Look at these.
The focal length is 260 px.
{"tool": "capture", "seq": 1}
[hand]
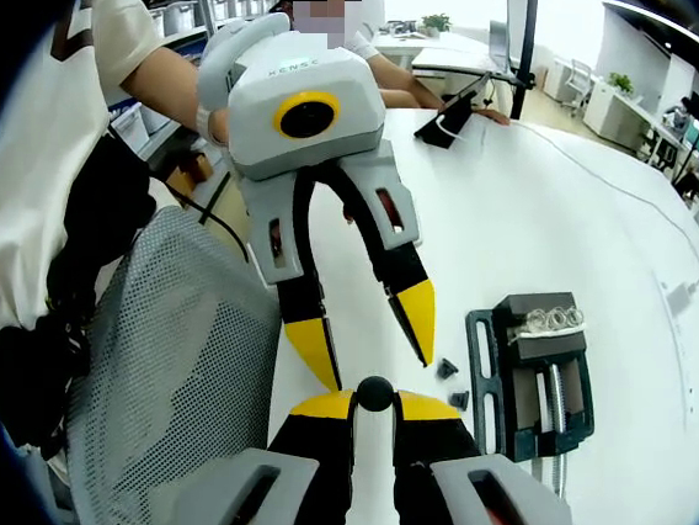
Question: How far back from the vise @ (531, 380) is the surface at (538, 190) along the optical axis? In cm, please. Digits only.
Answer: 16.4

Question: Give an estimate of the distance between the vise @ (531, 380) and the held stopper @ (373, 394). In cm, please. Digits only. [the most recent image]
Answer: 15.4

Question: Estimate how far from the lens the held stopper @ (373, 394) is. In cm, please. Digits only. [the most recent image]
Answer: 11.3

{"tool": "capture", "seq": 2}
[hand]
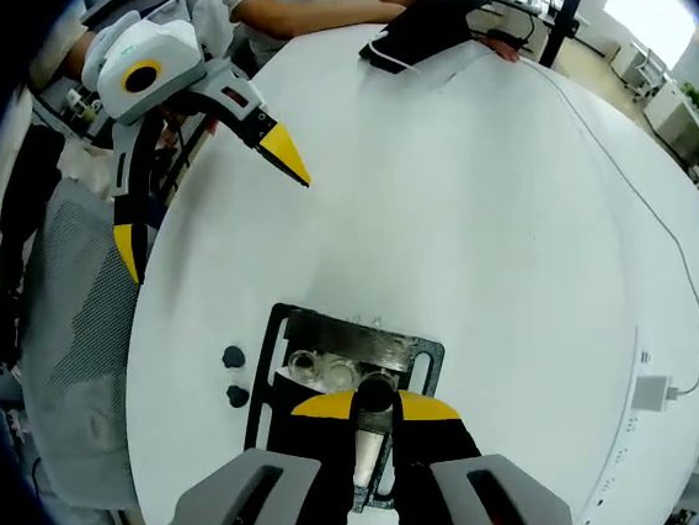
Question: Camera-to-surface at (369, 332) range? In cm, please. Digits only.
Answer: 15.2

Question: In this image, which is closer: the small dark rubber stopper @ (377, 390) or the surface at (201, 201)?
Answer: small dark rubber stopper @ (377, 390)

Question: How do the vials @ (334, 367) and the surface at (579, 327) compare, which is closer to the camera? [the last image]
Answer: vials @ (334, 367)

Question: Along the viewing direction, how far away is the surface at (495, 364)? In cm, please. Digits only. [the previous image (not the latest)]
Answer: 19.7

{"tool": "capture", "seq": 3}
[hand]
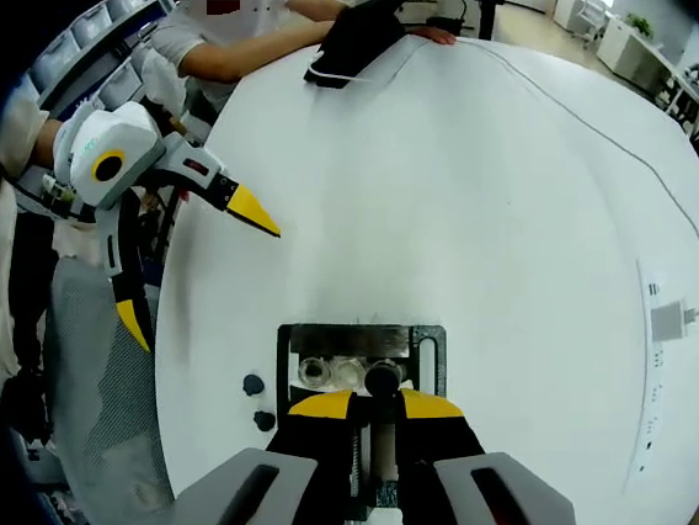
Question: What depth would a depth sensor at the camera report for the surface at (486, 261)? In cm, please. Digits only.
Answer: 20.1

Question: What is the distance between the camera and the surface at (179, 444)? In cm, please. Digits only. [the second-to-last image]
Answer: 17.7

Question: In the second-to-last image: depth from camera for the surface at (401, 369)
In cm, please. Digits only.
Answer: 14.2

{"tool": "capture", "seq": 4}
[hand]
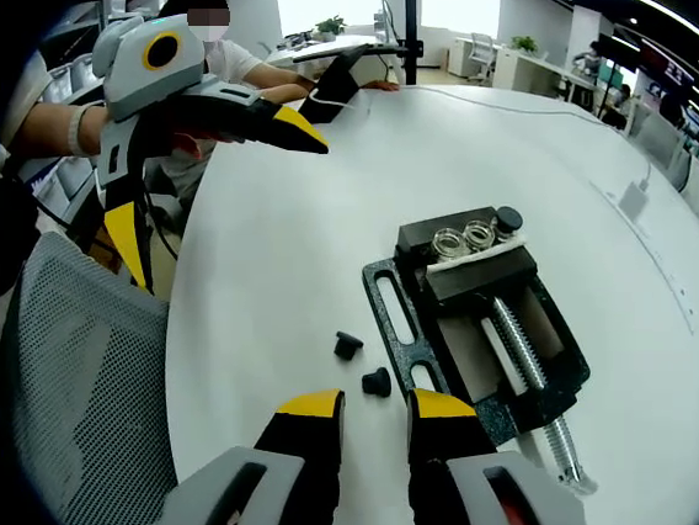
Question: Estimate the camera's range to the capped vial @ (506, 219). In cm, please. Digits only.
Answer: 13.9

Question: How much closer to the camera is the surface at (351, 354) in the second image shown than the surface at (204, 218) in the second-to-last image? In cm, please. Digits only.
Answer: 13.0

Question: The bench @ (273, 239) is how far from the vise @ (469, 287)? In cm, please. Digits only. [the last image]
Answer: 17.5

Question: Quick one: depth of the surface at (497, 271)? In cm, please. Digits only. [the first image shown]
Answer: 25.7

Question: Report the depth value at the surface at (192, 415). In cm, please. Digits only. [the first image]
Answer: 17.0

